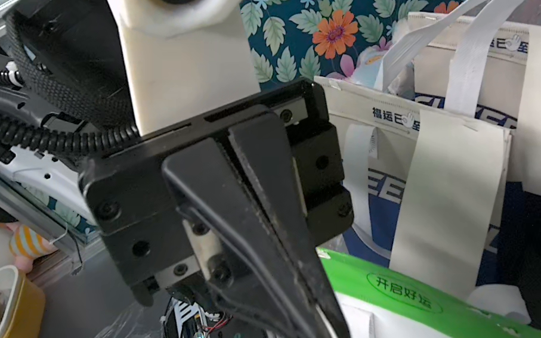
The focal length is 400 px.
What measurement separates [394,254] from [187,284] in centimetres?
21.6

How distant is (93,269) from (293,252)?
0.772 m

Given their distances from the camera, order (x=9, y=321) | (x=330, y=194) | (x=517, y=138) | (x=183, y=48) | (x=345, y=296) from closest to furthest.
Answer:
(x=183, y=48), (x=330, y=194), (x=345, y=296), (x=517, y=138), (x=9, y=321)

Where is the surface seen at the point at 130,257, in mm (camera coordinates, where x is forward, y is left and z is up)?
(160, 51, -31)

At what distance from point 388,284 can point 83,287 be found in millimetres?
683

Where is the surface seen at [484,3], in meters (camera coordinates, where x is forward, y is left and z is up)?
(0.279, -0.161, 0.116)

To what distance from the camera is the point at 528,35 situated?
1.001ft

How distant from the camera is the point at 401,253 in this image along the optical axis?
331 millimetres

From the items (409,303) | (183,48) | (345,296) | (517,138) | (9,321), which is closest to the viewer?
(183,48)

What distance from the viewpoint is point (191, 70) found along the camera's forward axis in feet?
0.475

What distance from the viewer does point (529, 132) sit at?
32.6 cm

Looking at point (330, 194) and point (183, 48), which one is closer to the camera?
point (183, 48)

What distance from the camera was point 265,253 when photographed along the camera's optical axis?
4.62 inches

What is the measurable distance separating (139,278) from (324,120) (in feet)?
0.318

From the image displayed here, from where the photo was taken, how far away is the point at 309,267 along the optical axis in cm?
11.6

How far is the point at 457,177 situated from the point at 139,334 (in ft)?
1.776

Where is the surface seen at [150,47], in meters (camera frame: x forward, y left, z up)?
(0.135, 0.039, 0.038)

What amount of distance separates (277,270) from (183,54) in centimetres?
7.5

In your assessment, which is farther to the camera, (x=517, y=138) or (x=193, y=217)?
(x=517, y=138)

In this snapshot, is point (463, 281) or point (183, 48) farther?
point (463, 281)

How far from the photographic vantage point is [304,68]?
0.818 meters

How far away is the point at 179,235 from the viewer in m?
0.159

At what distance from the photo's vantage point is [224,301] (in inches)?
5.47
